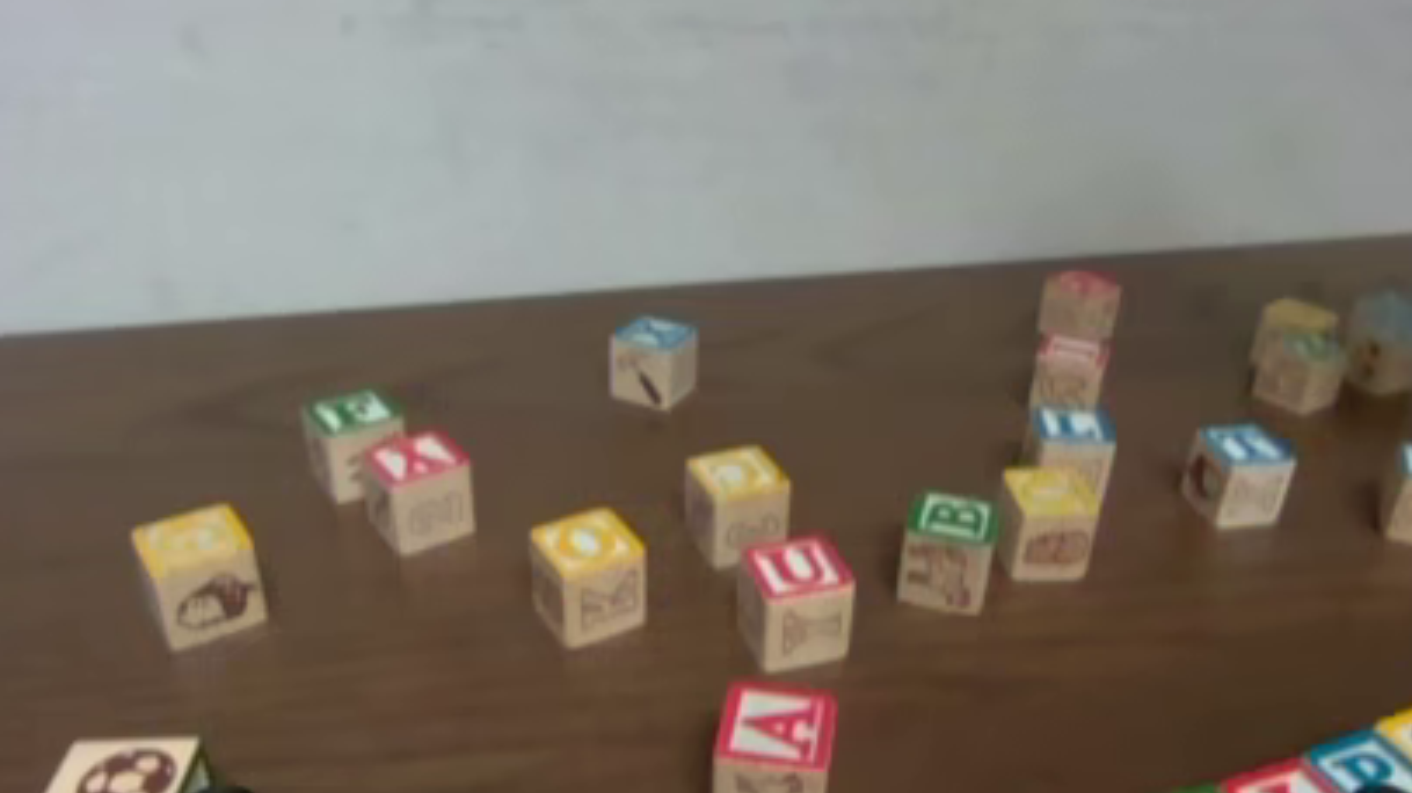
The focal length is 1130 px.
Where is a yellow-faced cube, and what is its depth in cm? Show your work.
Pixel: (732, 481)
Opposite edges: (686, 506), (787, 506)
Size in pixels = 787 - 686 = 101 px
Physical size ≈ 3.7 cm
Distance from the camera = focal length * physical size / size in pixels = 1130 * 3.7 / 101 = 41.4 cm
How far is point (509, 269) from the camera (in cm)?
60.7
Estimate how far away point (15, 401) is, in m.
0.49
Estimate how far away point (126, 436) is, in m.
0.47
